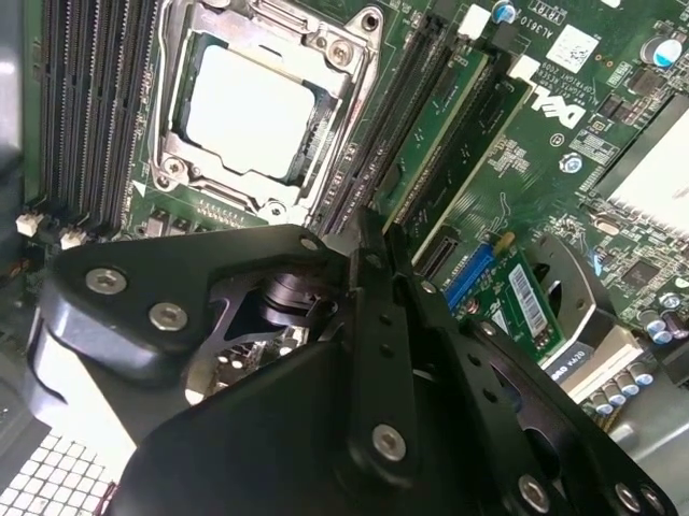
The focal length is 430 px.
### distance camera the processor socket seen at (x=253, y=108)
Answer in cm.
That's 16cm.

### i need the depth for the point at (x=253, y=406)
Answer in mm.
Maybe 69mm.

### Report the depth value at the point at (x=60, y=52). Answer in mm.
160mm, roughly.

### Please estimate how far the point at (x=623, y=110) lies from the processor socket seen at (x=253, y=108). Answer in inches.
Just about 5in.

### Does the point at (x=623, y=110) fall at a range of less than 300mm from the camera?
Yes

